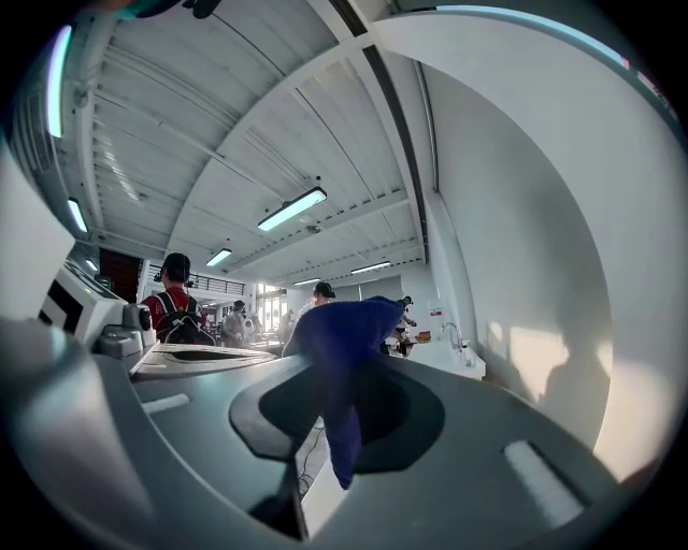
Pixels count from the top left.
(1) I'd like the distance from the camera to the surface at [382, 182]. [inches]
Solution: 83.2 in.
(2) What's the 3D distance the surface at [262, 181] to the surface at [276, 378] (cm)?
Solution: 232.9 cm.
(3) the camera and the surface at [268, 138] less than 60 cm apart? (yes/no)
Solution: No.
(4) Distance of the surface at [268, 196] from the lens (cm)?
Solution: 201.8 cm.
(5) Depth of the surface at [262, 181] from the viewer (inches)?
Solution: 70.3 in.
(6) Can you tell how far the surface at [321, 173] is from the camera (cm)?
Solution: 187.0 cm.
